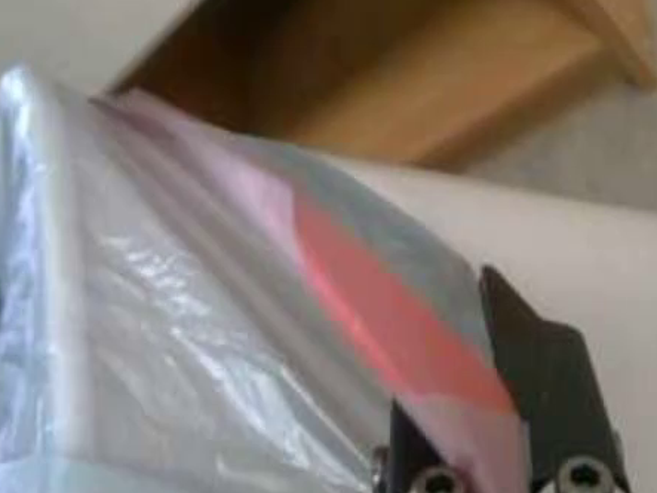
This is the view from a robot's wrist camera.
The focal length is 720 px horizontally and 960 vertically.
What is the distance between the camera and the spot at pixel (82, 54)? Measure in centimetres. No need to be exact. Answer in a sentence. The spot at pixel (82, 54) sits 49 centimetres from the camera.
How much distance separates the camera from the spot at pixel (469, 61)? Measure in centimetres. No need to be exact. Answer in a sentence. The camera is separated from the spot at pixel (469, 61) by 57 centimetres.
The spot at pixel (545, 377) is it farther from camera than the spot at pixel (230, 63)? No
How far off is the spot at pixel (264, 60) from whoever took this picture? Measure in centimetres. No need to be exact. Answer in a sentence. The estimated depth of the spot at pixel (264, 60) from the camera is 76 centimetres.
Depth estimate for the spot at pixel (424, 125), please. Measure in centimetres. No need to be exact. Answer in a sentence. From the lens, the spot at pixel (424, 125) is about 59 centimetres away.
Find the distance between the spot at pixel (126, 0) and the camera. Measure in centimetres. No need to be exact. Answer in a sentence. The range from the camera to the spot at pixel (126, 0) is 46 centimetres.
